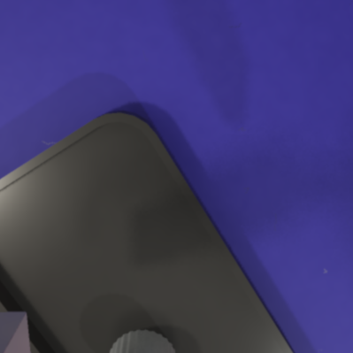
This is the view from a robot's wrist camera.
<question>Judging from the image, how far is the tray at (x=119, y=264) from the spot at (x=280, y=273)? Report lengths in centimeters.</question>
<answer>around 6.0 cm</answer>
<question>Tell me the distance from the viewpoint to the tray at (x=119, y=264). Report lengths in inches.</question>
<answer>around 6.0 in</answer>
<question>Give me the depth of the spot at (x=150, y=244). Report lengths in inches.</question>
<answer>around 6.0 in</answer>
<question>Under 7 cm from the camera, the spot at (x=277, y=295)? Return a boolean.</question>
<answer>false</answer>
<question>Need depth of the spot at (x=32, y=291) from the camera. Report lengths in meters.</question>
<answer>around 0.154 m</answer>
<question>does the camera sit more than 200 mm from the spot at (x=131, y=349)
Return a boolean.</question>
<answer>false</answer>
